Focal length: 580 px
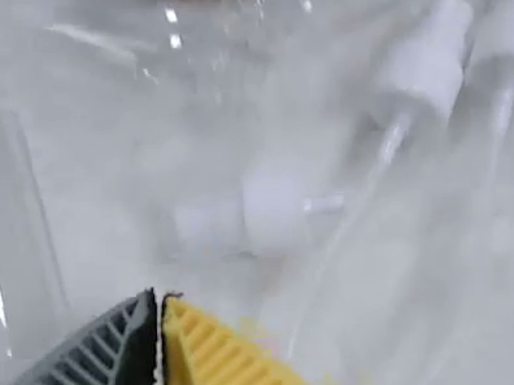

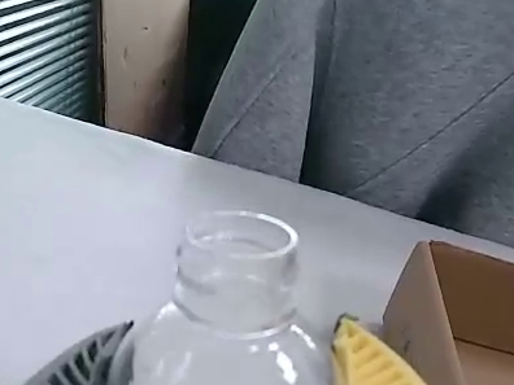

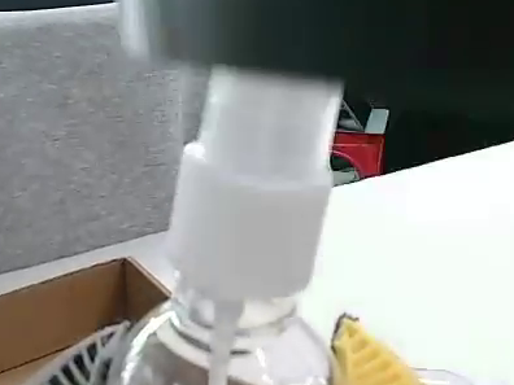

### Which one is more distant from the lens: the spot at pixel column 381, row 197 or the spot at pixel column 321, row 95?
the spot at pixel column 381, row 197

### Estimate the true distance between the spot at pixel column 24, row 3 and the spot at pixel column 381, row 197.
45.2 centimetres

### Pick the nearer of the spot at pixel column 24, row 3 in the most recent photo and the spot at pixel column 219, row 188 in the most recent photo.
the spot at pixel column 219, row 188 in the most recent photo

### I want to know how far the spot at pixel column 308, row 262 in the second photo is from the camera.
33.5 centimetres

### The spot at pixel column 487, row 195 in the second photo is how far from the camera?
40.0 centimetres

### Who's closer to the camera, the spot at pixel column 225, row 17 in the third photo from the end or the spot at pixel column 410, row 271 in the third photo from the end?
the spot at pixel column 410, row 271 in the third photo from the end

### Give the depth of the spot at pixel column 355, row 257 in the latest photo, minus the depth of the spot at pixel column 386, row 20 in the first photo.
26.9 centimetres

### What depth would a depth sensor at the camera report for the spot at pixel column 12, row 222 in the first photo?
19.0 centimetres

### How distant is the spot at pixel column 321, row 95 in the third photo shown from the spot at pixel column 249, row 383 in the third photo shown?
4.6 centimetres

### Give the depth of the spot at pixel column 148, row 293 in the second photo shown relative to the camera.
28.1 centimetres

